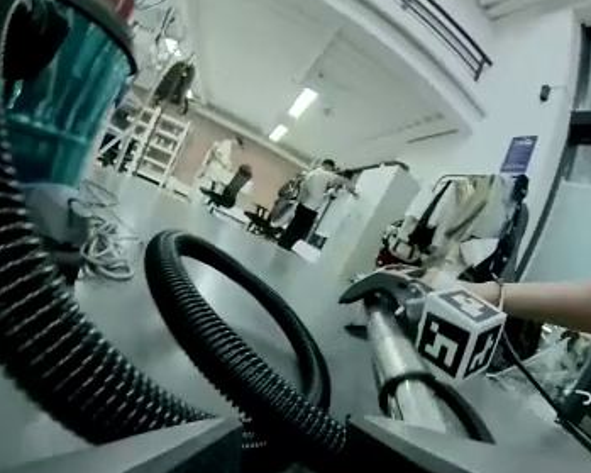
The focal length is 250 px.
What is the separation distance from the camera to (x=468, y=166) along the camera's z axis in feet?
8.799

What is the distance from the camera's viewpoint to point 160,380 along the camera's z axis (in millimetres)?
209

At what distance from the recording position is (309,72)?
3.870 meters

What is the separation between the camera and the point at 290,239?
3.809 m

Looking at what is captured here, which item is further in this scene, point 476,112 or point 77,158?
point 476,112

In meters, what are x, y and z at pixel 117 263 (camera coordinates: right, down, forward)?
(-0.301, 0.035, 0.383)

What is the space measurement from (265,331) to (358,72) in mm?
4003

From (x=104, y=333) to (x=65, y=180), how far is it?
0.830 ft

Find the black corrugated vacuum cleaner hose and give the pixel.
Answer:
(229, 321)

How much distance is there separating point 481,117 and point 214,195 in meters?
4.004

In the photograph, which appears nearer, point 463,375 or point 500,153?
point 463,375

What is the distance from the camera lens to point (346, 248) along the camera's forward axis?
3389 millimetres

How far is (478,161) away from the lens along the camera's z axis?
256.9cm

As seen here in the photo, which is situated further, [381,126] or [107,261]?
[381,126]

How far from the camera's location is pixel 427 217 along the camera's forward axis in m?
2.277

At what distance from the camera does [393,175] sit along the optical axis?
319.7 cm

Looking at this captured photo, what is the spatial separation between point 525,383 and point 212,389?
2045 mm

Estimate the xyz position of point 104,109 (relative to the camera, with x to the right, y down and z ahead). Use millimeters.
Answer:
(-291, -211, 338)
